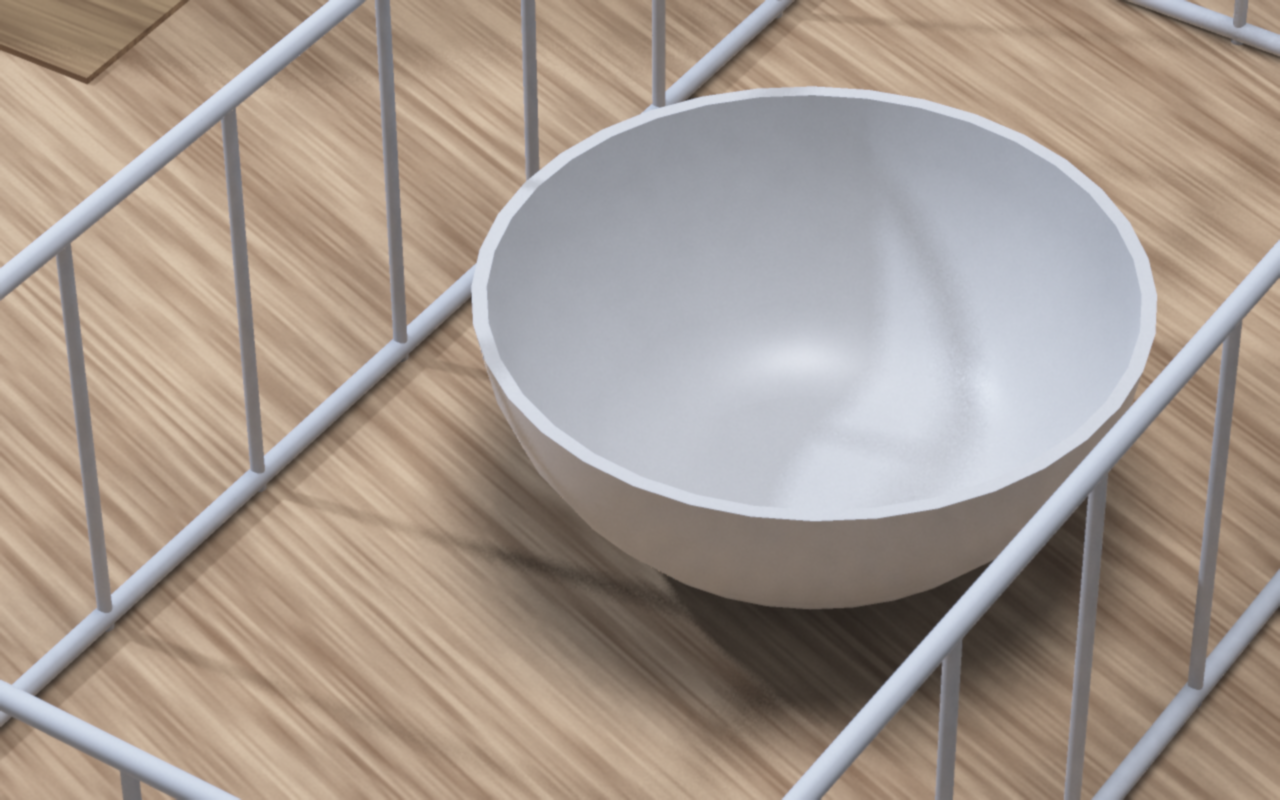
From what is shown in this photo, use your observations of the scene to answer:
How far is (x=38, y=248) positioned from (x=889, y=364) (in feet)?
0.669

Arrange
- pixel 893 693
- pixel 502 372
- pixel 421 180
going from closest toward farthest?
pixel 893 693, pixel 502 372, pixel 421 180

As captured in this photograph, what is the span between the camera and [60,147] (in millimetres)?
1002

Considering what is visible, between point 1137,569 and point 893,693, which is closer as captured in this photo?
point 893,693

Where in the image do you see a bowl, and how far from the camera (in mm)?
[811, 338], 935 mm

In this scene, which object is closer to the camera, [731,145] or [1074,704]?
[1074,704]

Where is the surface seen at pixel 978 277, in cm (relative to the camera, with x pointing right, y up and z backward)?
(7.1, 2.6, -92.5)

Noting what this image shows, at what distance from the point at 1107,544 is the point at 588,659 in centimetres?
11.0

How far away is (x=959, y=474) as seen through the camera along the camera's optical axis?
2.979 ft

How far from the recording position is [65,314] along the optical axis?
2.716 feet

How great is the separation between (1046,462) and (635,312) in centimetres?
12.2

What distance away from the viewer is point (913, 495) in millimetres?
904

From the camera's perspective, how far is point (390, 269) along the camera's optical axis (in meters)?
0.928

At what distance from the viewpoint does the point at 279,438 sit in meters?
0.925

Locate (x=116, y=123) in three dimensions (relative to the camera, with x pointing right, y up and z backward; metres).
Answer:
(-0.119, 0.063, -1.009)

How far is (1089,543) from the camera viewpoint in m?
0.778

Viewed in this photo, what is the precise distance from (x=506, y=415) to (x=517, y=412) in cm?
1.2

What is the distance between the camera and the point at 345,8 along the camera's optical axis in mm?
869
